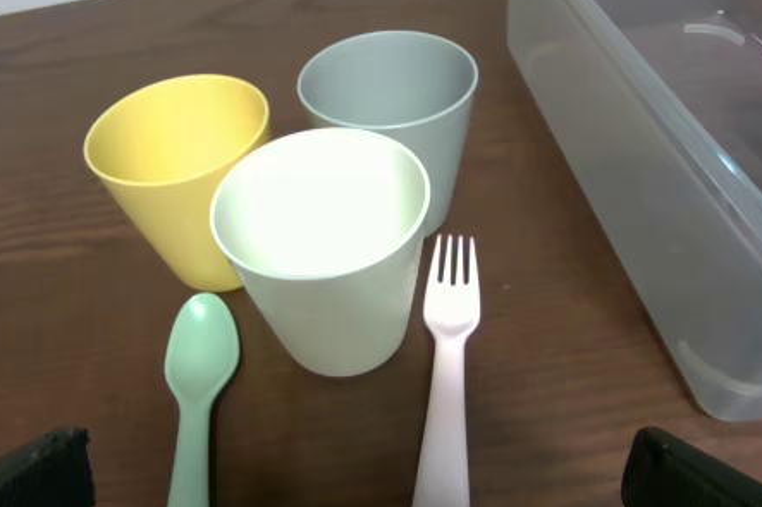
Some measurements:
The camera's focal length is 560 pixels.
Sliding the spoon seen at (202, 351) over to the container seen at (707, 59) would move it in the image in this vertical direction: up.
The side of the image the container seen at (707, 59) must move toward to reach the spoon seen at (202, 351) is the left.
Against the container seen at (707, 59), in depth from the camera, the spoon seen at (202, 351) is closer.
